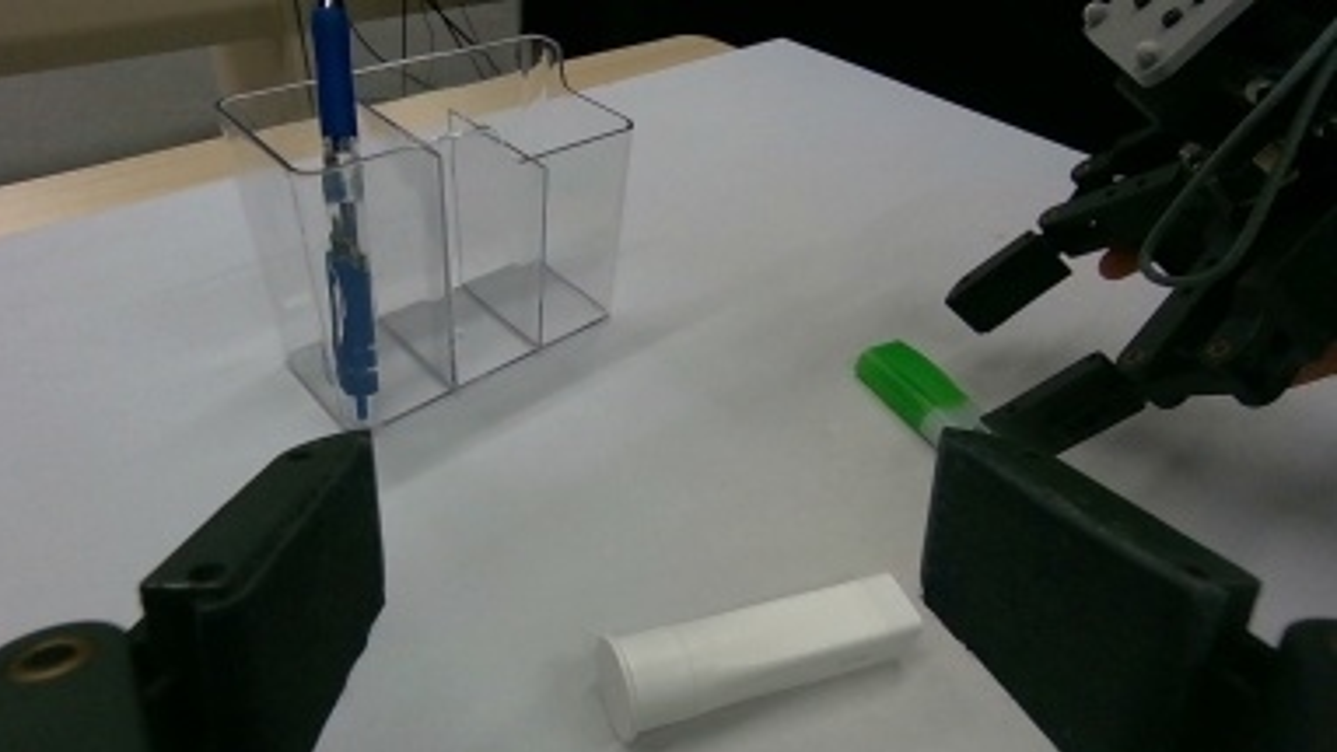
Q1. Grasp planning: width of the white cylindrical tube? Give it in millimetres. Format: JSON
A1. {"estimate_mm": 22}

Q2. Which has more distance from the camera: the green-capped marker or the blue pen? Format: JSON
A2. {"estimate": "green-capped marker"}

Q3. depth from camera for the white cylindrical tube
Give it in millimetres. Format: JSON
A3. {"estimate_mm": 192}

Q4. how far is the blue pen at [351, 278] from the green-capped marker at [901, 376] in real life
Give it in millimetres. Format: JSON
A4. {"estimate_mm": 208}

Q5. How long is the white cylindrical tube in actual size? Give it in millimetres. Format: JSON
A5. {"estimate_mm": 89}

